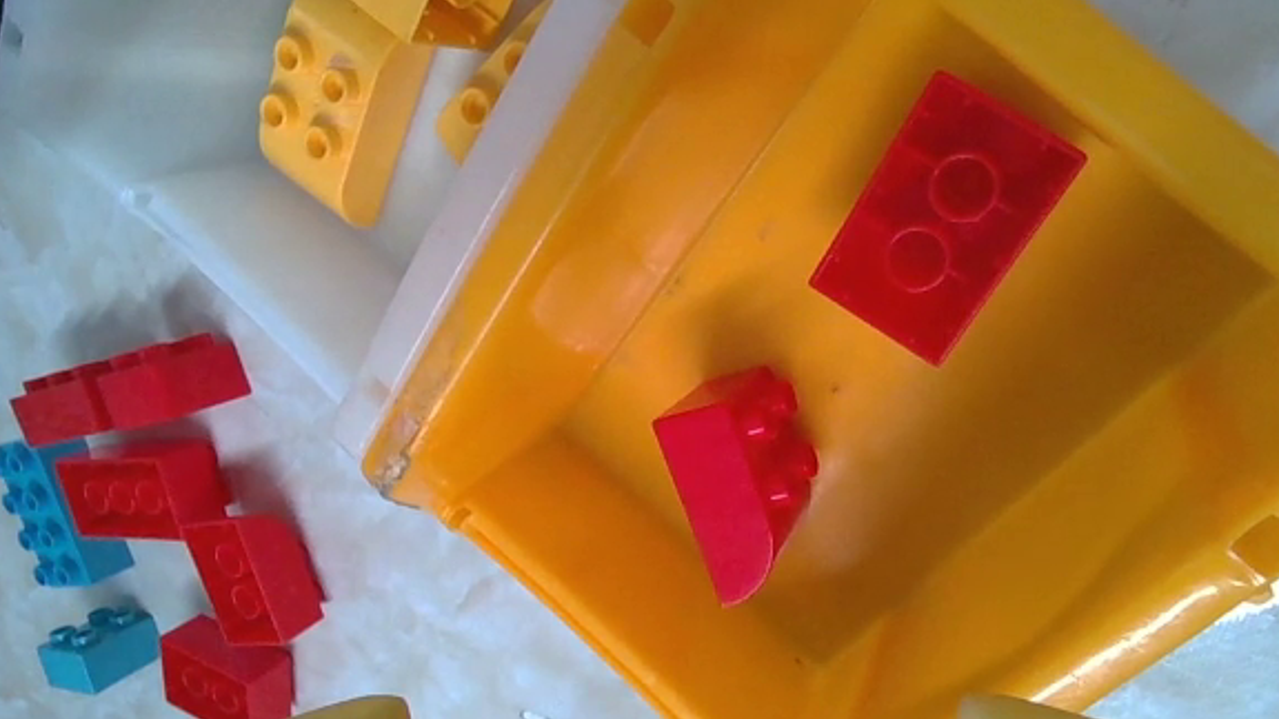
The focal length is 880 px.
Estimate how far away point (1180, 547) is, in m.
0.122
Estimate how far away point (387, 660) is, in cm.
31.6
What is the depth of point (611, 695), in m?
0.275
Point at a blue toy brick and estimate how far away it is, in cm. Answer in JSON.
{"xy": [87, 655], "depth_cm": 35.1}
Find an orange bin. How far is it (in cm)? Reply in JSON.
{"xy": [1153, 422], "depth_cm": 16.9}
